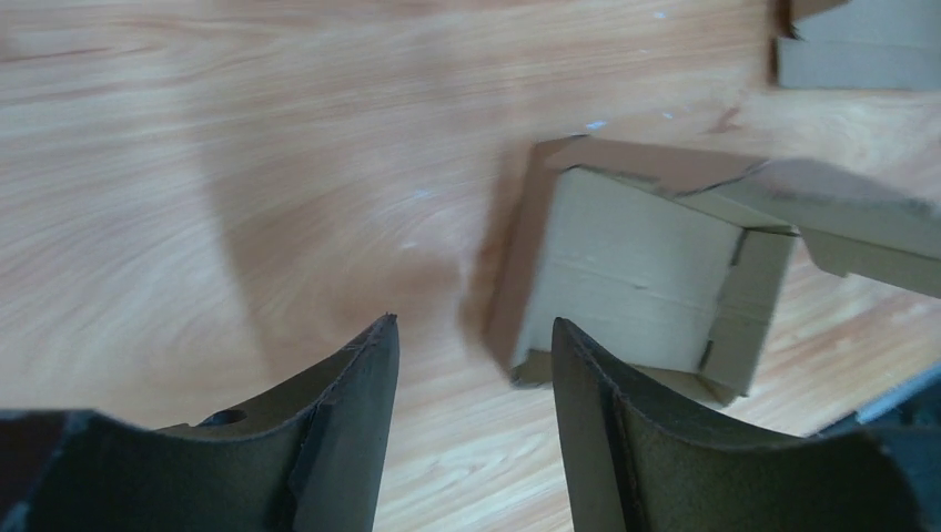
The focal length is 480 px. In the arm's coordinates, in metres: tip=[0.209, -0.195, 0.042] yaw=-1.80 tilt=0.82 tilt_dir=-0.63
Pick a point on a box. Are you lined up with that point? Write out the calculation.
Box: pixel (658, 229)
Going straight down, the gripper lands at: (437, 302)
Gap right in the image: about 0.105 m
Gap up in the image: about 0.026 m
Image right, in the arm's axes = (cos(yaw), sin(yaw)) = (cos(-1.80), sin(-1.80)) = (-0.227, -0.974)
Image up, in the arm's axes = (-sin(yaw), cos(yaw)) = (0.974, -0.227)
Move = gap right * image right + gap up * image up = 0.105 * (-0.227, -0.974) + 0.026 * (0.974, -0.227) = (0.001, -0.108) m
Goal = tip + move = (0.209, -0.195) + (0.001, -0.108) = (0.210, -0.303) m
Distance to move = sqrt(0.001^2 + (-0.108)^2) = 0.108 m
Lined up (within 0.02 m)? 0.108 >= 0.02, so no
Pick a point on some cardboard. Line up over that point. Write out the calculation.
Cardboard: pixel (867, 44)
Going straight down, the gripper lands at: (437, 302)
Gap right in the image: about 0.235 m
Gap up in the image: about 0.121 m
Image right, in the arm's axes = (cos(yaw), sin(yaw)) = (cos(-1.80), sin(-1.80)) = (-0.227, -0.974)
Image up, in the arm's axes = (-sin(yaw), cos(yaw)) = (0.974, -0.227)
Move = gap right * image right + gap up * image up = 0.235 * (-0.227, -0.974) + 0.121 * (0.974, -0.227) = (0.065, -0.256) m
Goal = tip + move = (0.209, -0.195) + (0.065, -0.256) = (0.274, -0.451) m
Distance to move = sqrt(0.065^2 + (-0.256)^2) = 0.264 m
Lined up to begin with (within 0.02 m)? 0.264 >= 0.02, so no
